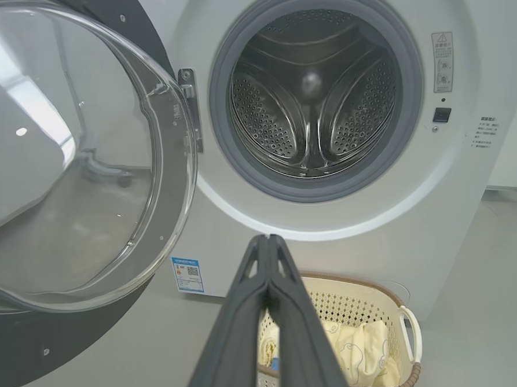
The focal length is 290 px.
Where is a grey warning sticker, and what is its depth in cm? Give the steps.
Pixel: (443, 62)
Opposite edges: (442, 32), (444, 92)
Apparent span = √((444 - 442)² + (92 - 32)²) = 60 px
Physical span ≈ 7.8 cm
Distance = focal length · physical span / apparent span = 290 · 7.8 / 60 = 37.7 cm
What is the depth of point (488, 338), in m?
0.609
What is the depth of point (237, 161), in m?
0.512
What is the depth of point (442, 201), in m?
0.472
